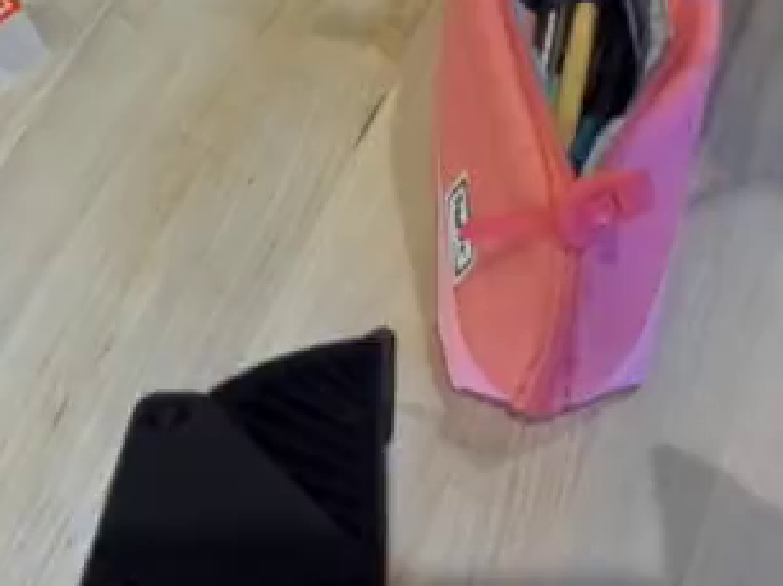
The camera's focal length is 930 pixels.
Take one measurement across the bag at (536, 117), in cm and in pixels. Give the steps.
Physical span: about 9.2 cm
Edge pixels: (438, 104), (697, 139)
Span in pixels = sqrt((697 - 438)^2 + (139 - 104)^2) = 261 px
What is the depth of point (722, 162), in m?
0.394
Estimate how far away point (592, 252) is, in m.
0.291
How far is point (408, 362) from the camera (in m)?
0.364
